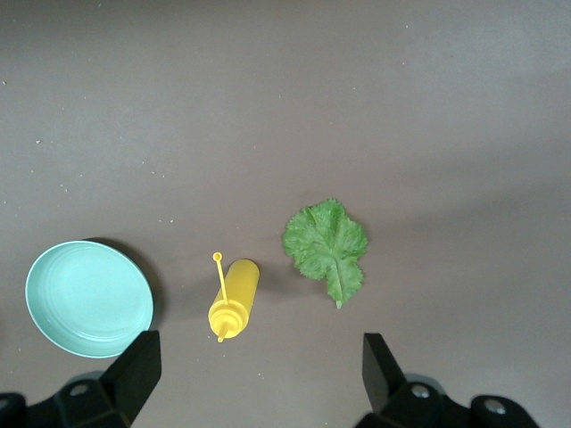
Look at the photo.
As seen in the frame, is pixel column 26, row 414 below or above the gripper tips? Below
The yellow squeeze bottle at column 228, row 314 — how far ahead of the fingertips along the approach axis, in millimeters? Roughly 221 mm
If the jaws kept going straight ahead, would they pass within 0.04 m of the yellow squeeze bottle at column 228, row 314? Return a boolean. False
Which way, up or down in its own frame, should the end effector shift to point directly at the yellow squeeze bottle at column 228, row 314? Down
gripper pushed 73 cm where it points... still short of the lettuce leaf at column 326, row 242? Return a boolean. False
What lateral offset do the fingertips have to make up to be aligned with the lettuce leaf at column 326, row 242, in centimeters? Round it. 7 cm to the right
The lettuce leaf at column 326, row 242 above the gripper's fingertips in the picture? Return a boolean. True
